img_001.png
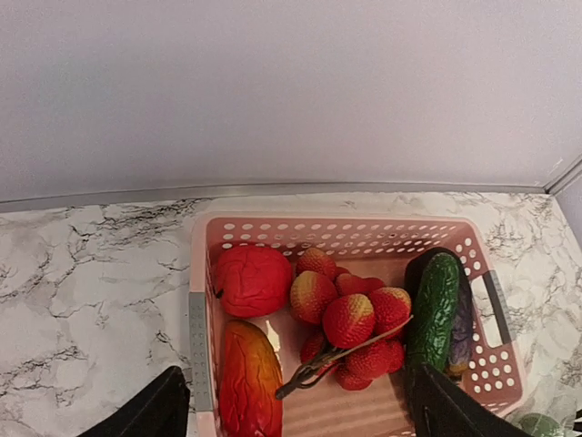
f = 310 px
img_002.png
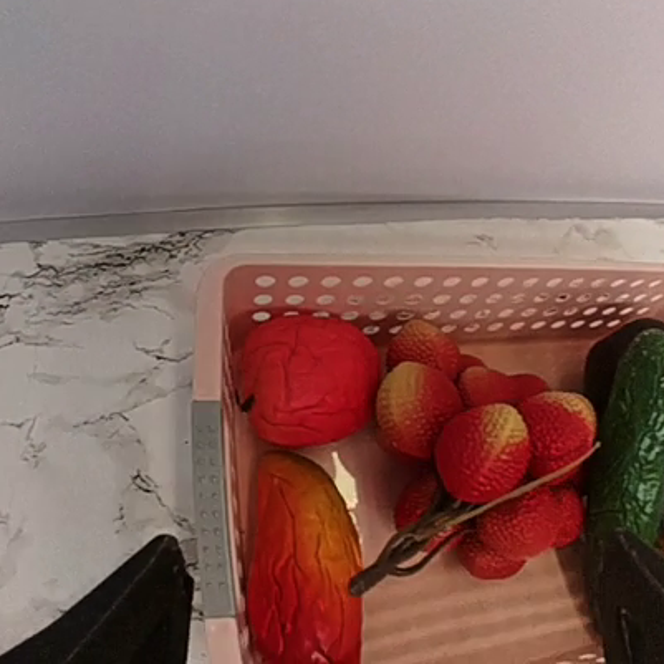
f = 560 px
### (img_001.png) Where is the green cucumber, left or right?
Right

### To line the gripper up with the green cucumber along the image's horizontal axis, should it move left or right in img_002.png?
Right

